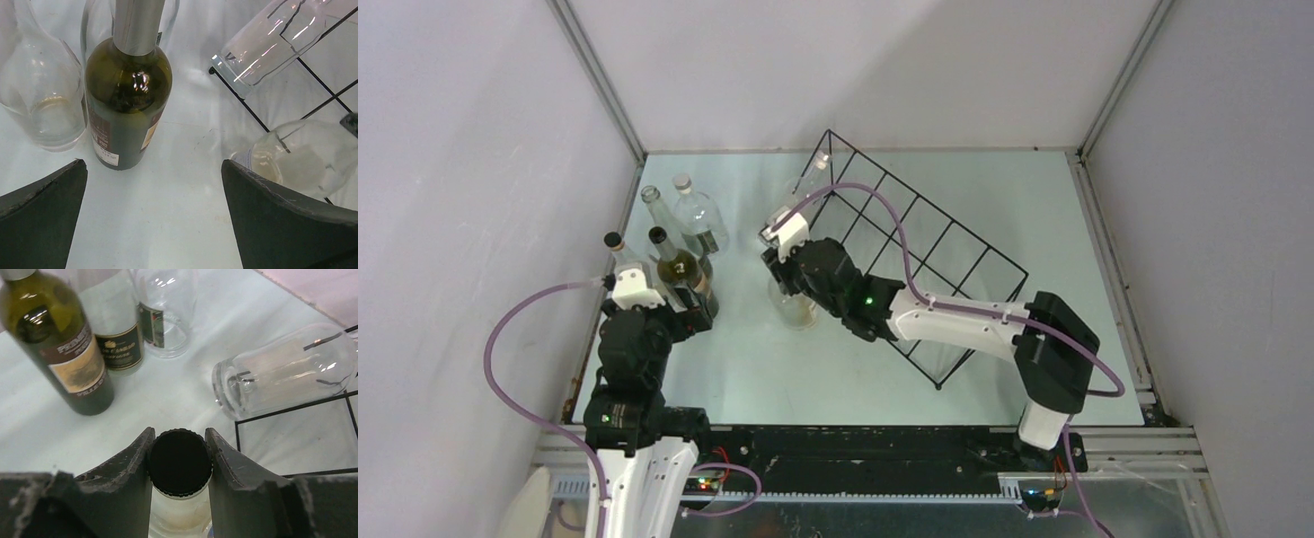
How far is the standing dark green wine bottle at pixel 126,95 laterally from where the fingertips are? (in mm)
Left by 19mm
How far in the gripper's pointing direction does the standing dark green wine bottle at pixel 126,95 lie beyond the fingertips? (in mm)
55mm
